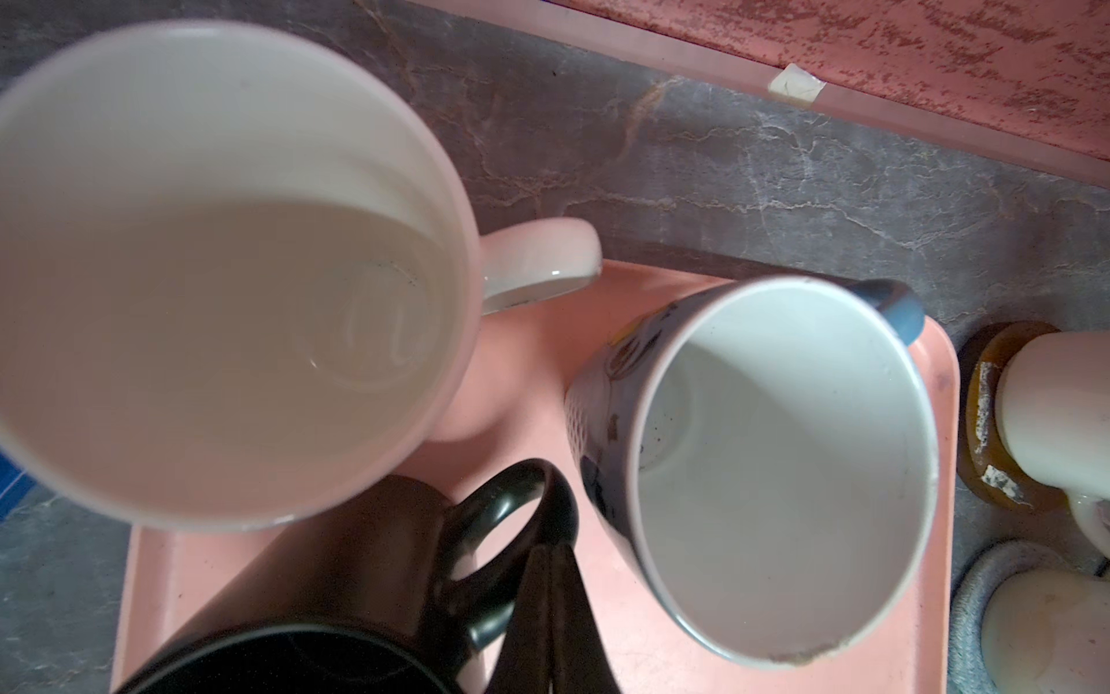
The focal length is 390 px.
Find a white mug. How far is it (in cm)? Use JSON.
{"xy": [210, 162], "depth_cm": 8.4}
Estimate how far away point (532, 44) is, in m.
0.188
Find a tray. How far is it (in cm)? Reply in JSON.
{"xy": [503, 420], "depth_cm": 18.0}
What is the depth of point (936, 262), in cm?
23.7
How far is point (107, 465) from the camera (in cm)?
6.5
